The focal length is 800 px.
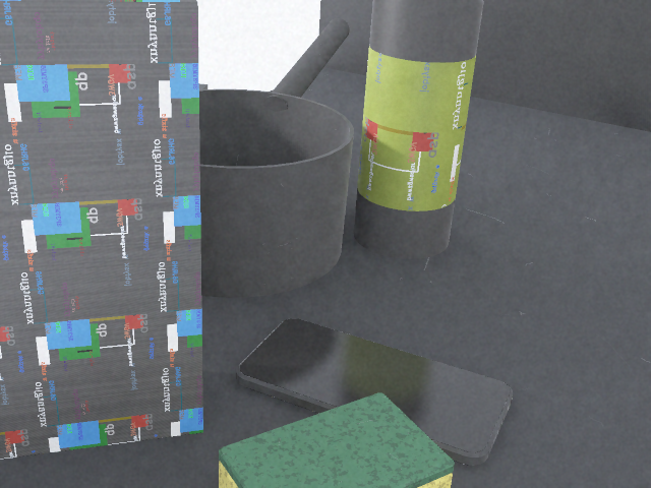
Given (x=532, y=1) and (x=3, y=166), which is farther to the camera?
(x=532, y=1)

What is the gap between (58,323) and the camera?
1.208 feet

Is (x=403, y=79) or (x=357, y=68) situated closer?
(x=403, y=79)

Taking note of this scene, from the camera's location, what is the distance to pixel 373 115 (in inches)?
22.61

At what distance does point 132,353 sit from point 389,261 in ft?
0.85

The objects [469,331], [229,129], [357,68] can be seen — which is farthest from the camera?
[357,68]

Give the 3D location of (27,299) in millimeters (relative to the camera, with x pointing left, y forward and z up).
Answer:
(133, 359, -25)

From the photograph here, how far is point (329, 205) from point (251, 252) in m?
0.06

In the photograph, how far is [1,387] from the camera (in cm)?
37.5

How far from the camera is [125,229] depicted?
356mm

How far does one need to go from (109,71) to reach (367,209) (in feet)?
1.02

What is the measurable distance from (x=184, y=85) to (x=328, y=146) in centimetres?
29.9

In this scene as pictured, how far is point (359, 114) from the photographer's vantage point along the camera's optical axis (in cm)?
91.6

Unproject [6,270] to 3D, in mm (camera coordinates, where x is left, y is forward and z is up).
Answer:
(139, 350, -12)

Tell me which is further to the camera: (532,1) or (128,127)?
(532,1)

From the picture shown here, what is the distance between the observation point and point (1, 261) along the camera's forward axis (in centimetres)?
34.7

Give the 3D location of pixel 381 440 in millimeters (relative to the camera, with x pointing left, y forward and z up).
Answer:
(-26, 375, -92)

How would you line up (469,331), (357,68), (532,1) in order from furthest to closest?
(357,68) → (532,1) → (469,331)

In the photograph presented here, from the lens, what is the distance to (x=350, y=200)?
0.70 metres

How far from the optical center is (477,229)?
0.66 m

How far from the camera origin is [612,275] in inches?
23.80

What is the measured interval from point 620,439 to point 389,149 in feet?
0.82

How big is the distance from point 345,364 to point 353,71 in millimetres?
674
